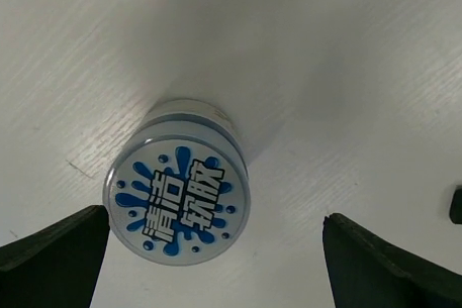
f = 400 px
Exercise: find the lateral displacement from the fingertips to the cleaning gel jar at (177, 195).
Left: 1.6 centimeters.
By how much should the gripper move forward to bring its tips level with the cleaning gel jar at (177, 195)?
About 1.9 centimeters.
